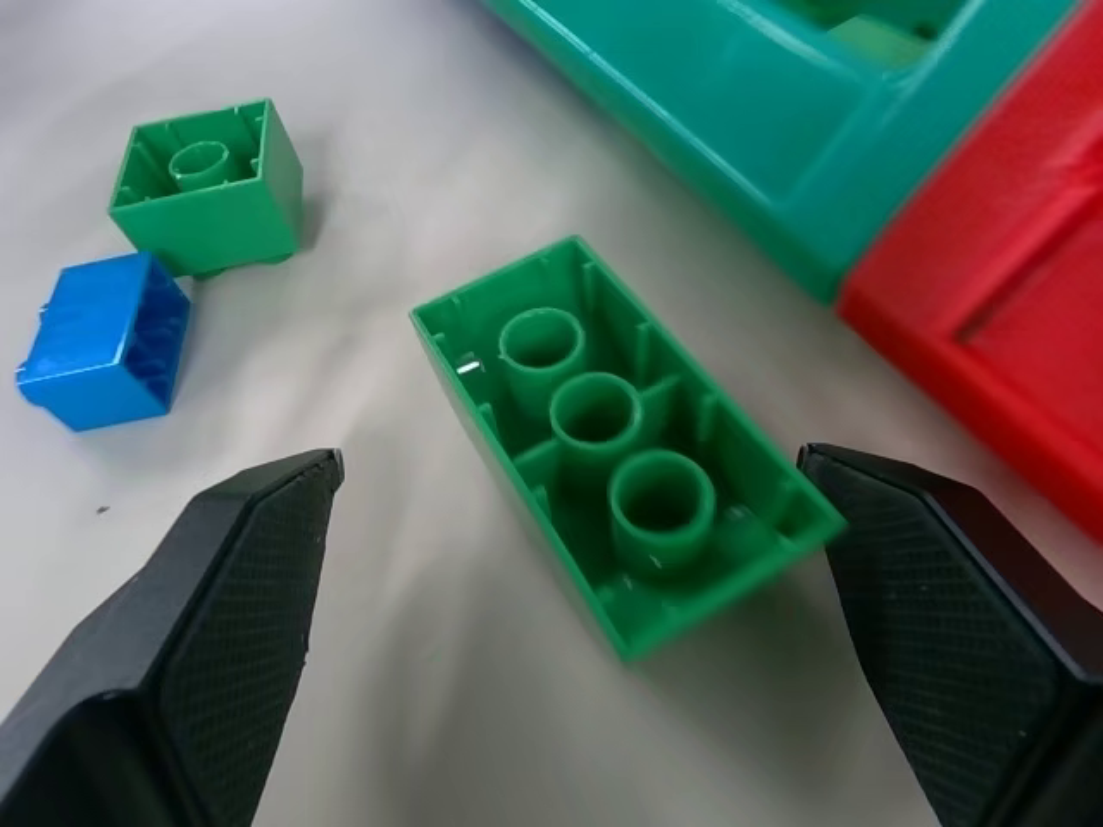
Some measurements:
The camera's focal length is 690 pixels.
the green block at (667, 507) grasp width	2.9 cm.
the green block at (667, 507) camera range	9.1 cm.
